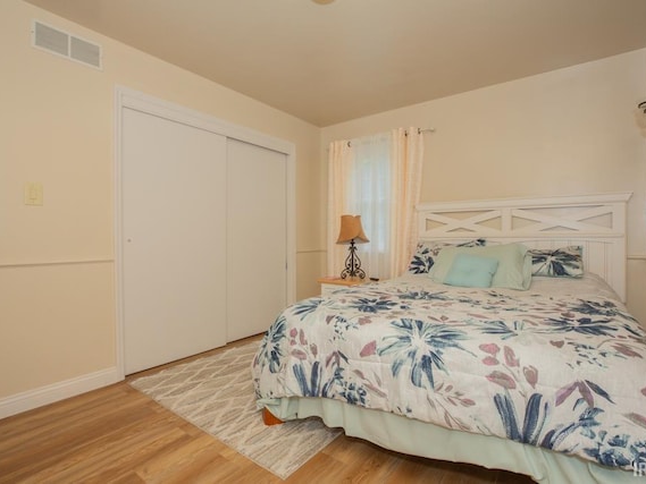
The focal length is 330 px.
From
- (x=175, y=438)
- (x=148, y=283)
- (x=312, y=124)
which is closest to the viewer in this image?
(x=175, y=438)

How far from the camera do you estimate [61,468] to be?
1.48 meters

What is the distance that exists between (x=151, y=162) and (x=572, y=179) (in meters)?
3.45

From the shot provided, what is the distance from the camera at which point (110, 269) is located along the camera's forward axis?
236 centimetres

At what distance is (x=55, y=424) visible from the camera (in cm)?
184

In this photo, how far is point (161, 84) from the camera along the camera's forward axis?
8.67ft

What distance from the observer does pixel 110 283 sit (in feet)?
7.72

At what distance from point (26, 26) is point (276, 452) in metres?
2.82

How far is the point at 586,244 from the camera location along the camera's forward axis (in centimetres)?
265

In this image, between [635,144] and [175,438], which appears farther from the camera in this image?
[635,144]

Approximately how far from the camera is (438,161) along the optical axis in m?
3.39

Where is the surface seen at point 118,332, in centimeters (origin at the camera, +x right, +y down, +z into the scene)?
(-147, 65, 237)

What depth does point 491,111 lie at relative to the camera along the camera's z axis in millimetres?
3092

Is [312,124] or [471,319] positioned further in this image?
[312,124]

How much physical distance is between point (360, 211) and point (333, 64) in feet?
5.33

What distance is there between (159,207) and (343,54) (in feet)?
6.19

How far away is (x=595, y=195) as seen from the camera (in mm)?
2612

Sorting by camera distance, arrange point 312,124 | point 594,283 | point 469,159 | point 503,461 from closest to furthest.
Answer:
1. point 503,461
2. point 594,283
3. point 469,159
4. point 312,124

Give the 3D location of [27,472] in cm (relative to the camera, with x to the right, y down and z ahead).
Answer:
(-130, 102, 146)

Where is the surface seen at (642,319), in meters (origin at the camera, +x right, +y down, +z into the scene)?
(2.44, 0.59, 2.51)

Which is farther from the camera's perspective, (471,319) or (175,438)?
(175,438)

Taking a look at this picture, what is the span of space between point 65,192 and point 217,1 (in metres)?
1.54

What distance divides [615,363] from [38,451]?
2.46 m
